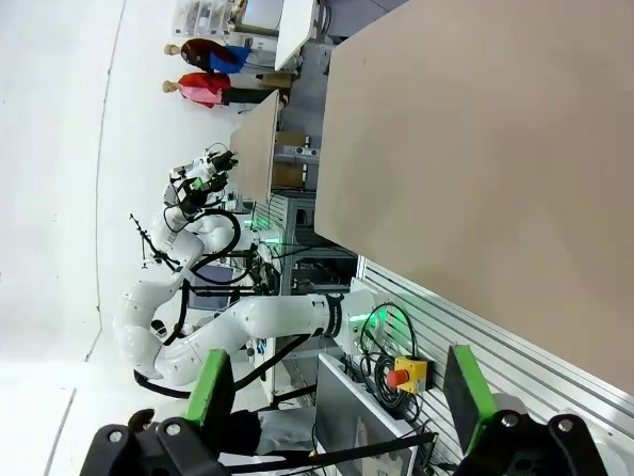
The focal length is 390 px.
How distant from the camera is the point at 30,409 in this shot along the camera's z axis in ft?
9.938

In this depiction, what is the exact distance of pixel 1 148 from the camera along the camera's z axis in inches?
147.02

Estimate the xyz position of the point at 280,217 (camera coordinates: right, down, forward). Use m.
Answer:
(-0.212, -0.122, 2.261)

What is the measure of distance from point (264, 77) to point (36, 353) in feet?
16.287

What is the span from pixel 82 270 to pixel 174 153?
6.661 feet

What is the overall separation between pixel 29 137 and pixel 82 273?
1984 mm

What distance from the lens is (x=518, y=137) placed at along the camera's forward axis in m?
0.478

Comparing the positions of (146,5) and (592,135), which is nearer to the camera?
(592,135)

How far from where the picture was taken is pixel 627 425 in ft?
1.261

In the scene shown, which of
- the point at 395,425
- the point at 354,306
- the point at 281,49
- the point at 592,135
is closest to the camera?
the point at 592,135

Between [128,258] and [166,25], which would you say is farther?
[128,258]

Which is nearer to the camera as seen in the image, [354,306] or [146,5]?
[354,306]

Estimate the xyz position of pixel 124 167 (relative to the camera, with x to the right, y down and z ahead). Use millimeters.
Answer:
(-2490, -928, 4534)

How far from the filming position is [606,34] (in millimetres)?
322

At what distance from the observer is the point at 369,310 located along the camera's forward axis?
1082 millimetres

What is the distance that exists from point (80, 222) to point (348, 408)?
4.694 metres

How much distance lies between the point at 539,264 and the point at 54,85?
17.594 feet

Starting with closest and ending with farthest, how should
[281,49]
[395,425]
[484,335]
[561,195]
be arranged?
[561,195] < [484,335] < [395,425] < [281,49]

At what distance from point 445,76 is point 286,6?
153.1 centimetres

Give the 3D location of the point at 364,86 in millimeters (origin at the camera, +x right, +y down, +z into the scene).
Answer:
(120, -383, 929)

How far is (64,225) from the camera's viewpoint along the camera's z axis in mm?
4363

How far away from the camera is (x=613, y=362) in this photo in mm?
324

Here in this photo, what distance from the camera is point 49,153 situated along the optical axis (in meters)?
4.060
